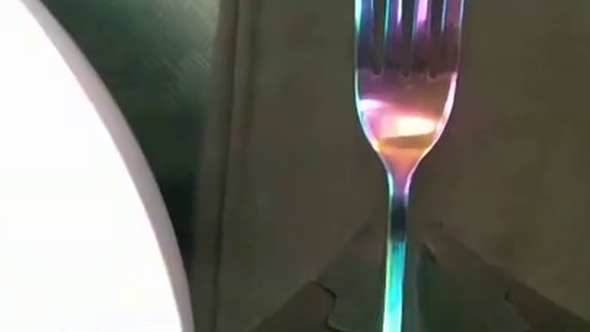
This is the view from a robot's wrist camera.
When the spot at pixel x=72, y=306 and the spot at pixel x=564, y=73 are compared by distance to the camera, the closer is the spot at pixel x=564, y=73.
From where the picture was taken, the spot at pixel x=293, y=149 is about 12.9 centimeters away.
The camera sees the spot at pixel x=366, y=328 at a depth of 6.2 centimeters.
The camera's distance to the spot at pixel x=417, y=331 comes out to 12.4 centimeters.
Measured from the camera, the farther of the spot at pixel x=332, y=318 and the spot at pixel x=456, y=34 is the spot at pixel x=456, y=34.
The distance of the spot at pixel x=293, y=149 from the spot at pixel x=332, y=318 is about 7.0 centimeters.
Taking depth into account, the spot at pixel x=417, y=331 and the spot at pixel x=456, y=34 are 7.7 centimeters apart.
